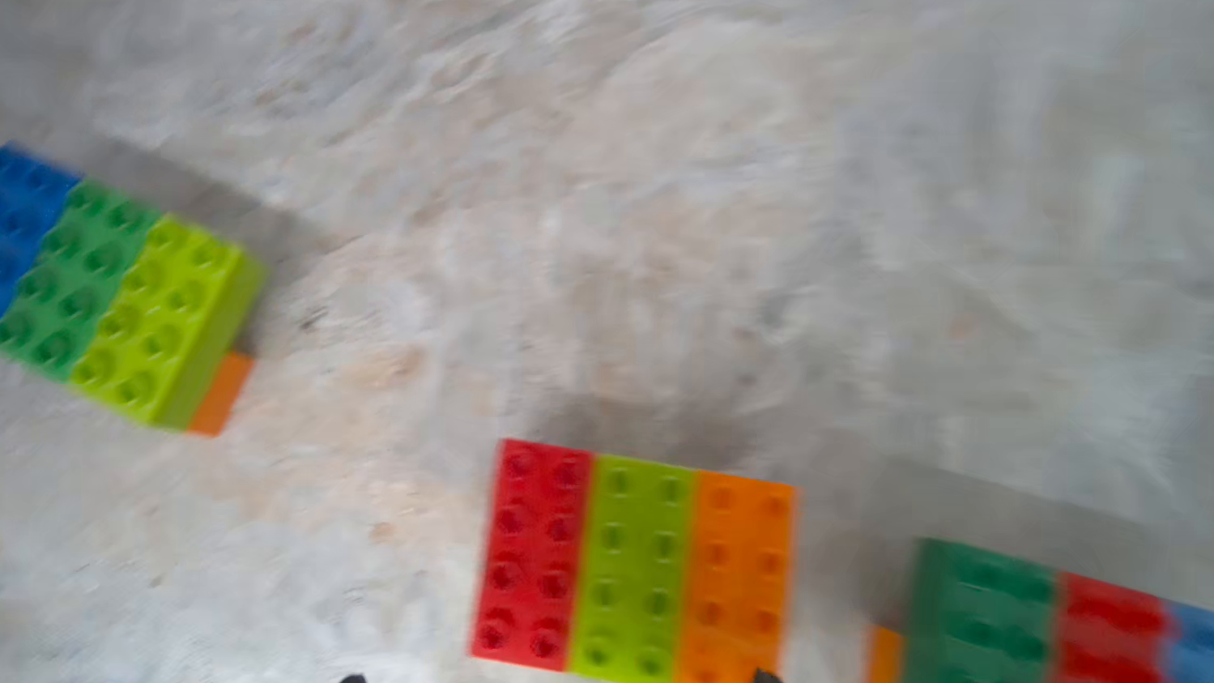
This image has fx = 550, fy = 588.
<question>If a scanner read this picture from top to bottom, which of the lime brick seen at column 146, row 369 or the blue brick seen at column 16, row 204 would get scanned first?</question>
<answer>the blue brick</answer>
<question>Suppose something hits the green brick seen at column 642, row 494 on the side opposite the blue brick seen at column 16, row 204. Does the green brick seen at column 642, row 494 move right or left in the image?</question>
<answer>left</answer>
